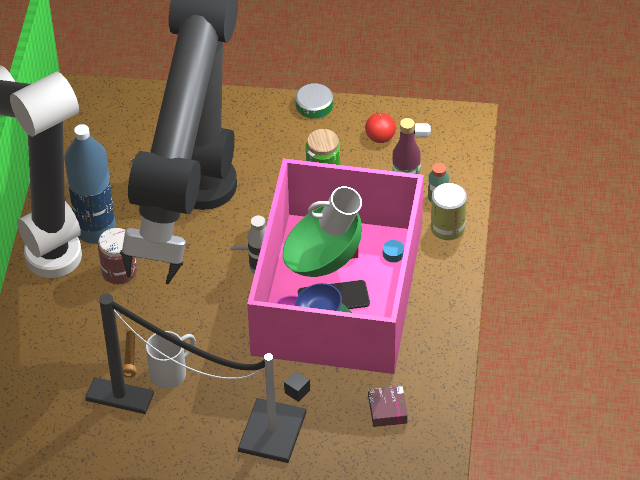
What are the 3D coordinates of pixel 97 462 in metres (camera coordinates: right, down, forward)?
(-0.441, 0.441, 4.341)

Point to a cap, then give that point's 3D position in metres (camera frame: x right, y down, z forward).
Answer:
(393,251), at (0.156, 0.024, 4.653)

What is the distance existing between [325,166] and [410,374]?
0.49 m

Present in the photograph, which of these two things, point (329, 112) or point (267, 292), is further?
point (329, 112)

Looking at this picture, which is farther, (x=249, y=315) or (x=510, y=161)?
(x=510, y=161)

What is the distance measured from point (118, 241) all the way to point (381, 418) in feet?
2.23

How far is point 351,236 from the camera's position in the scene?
4.61 meters

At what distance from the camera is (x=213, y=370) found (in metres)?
4.49

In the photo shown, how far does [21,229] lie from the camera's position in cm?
460.8

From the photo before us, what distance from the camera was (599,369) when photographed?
536.8cm

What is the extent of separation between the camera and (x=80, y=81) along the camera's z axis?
16.499ft

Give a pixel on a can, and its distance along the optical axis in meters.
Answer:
(314, 101), 4.928 meters

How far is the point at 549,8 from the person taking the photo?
6.20 m

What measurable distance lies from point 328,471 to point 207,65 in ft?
2.81

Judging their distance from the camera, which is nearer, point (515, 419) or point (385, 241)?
point (385, 241)

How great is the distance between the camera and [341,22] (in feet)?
20.25

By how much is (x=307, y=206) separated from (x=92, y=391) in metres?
0.64

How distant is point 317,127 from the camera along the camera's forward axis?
16.156 feet

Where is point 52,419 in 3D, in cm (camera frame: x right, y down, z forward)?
(-53.9, 36.2, 441.0)
